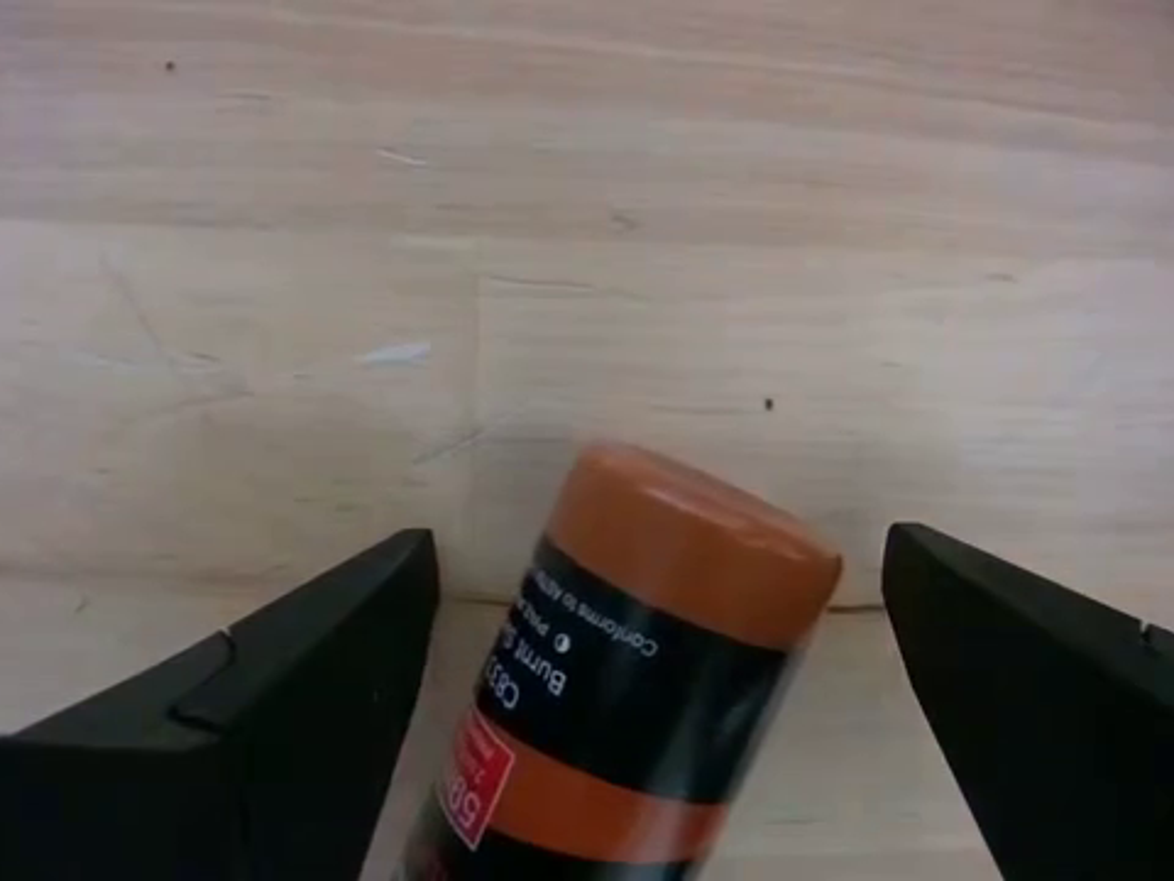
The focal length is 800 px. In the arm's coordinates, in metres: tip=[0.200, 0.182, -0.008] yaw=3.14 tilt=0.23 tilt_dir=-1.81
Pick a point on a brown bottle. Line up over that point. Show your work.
Brown bottle: at (644, 661)
Spot straight below the gripper: (681, 567)
Offset right in the image ≈ -0.007 m
Offset up in the image ≈ -0.003 m
Image right, in the arm's axes = (cos(yaw), sin(yaw)) = (cos(3.14), sin(3.14)) = (-1.000, 0.002)
Image up, in the arm's axes = (-sin(yaw), cos(yaw)) = (-0.002, -1.000)
Move = offset right * image right + offset up * image up = -0.007 * (-1.000, 0.002) + (-0.003) * (-0.002, -1.000) = (0.007, 0.003) m
Goal = tip + move = (0.200, 0.182) + (0.007, 0.003) = (0.207, 0.185) m
Length of the move = sqrt(0.007^2 + 0.003^2) = 0.008 m
Lined up before moving (within 0.02 m)? 0.008 < 0.02, so yes
